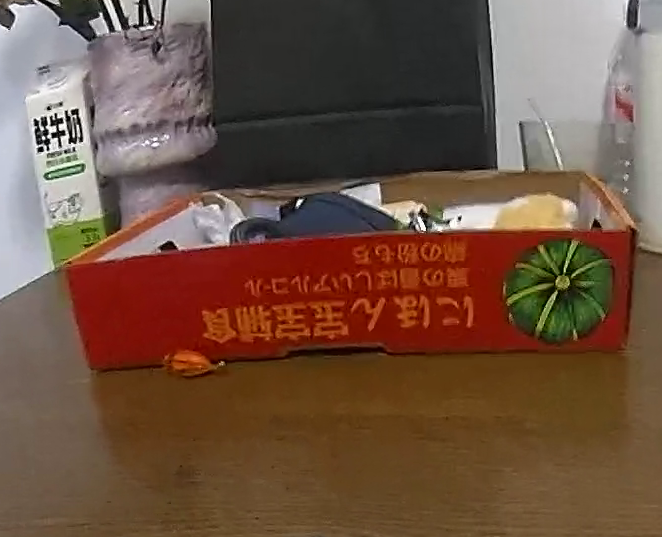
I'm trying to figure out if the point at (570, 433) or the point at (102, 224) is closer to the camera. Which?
It's the point at (570, 433).

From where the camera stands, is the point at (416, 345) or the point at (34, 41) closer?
Pretty sure it's the point at (416, 345).

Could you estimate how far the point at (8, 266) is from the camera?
The depth is 954 mm.

